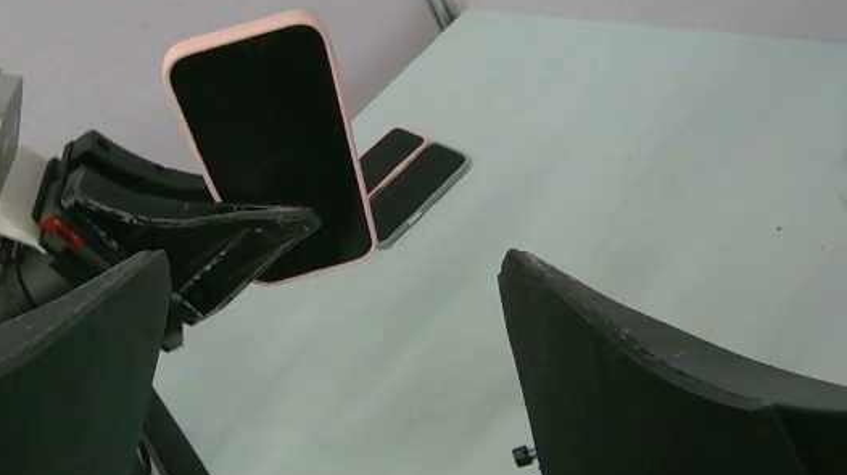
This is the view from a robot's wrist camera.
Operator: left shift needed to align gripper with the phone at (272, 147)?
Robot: yes
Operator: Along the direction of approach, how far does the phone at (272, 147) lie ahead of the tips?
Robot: 12 centimetres
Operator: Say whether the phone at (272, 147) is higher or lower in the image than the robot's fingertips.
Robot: higher
